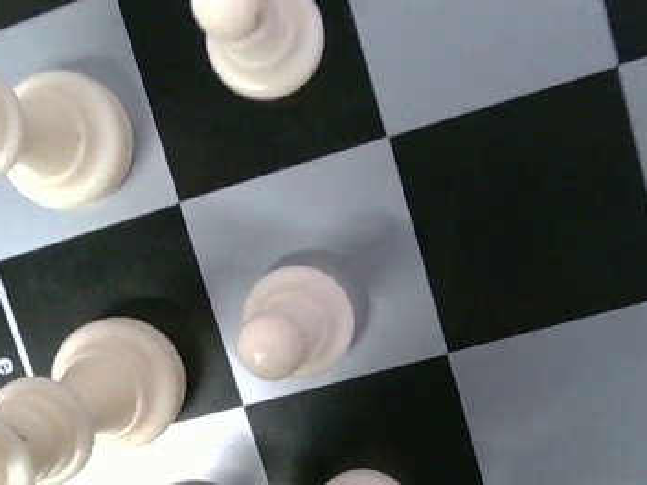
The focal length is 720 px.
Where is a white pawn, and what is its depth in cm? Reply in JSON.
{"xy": [258, 19], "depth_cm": 8.0}
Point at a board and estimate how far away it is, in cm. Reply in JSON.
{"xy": [601, 153], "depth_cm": 9.6}
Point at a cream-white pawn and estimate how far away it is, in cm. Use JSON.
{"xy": [295, 322], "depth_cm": 8.5}
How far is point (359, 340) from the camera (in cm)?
10.5
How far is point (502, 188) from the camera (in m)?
0.10
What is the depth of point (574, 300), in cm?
10.0
